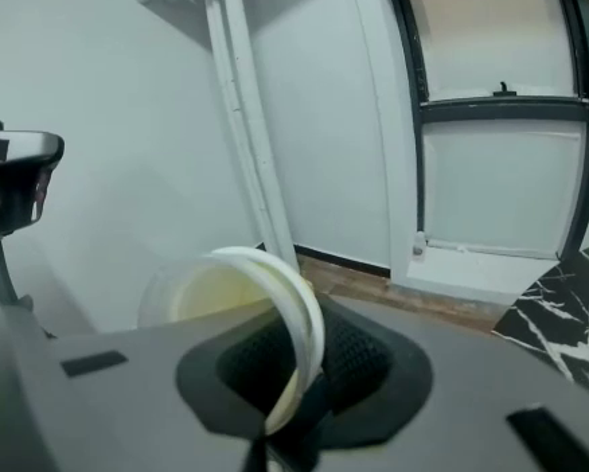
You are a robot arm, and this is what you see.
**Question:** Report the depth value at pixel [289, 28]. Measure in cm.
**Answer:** 68.8

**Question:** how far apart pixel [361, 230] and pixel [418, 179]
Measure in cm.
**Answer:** 42.8

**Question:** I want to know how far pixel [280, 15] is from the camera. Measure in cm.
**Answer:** 66.8

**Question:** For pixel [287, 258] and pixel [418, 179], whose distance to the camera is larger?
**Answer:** pixel [287, 258]

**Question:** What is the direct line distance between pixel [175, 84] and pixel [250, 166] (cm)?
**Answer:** 72.2

